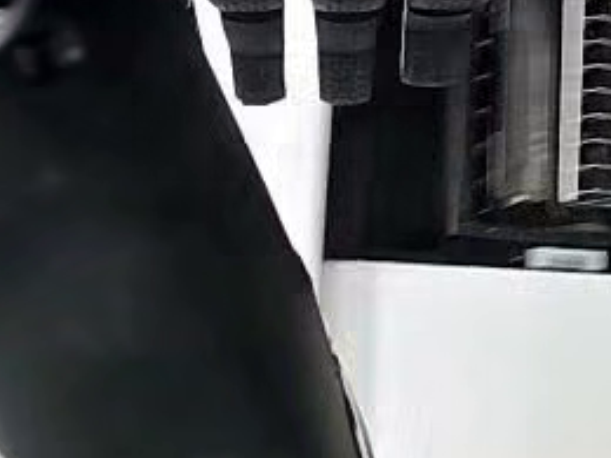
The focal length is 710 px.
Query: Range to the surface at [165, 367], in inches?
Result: 2.5 inches
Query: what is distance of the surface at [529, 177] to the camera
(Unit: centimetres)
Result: 62.6 centimetres
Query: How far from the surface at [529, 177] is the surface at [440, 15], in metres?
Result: 0.522 metres
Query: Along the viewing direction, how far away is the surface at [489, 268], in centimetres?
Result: 60.2 centimetres
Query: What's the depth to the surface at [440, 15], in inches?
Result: 5.2 inches
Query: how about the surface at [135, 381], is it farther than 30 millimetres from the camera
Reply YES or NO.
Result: YES
